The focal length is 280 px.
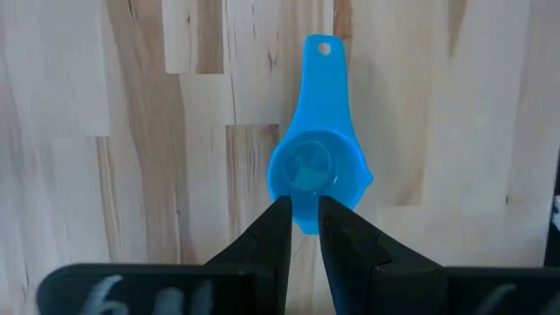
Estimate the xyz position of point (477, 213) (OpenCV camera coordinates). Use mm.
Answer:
(193, 53, 277)

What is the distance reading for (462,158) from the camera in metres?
0.266

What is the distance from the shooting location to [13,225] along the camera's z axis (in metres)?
0.221

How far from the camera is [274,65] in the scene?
23.1 centimetres

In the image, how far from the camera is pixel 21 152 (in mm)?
214

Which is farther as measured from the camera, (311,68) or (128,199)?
(128,199)

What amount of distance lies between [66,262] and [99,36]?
18.3 centimetres

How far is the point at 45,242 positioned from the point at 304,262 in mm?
216

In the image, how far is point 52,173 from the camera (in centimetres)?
21.9

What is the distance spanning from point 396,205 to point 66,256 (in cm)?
28.9

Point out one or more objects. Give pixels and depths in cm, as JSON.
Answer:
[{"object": "teal cup", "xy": [317, 171], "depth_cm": 24.2}]

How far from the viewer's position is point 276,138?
240 mm

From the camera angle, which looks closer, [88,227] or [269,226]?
[269,226]

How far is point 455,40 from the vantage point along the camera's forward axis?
0.816 ft

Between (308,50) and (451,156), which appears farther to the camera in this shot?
(451,156)

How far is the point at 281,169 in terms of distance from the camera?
218mm

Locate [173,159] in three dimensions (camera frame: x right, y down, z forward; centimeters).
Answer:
(-8.8, 0.0, 23.1)

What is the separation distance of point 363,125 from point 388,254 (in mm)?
198
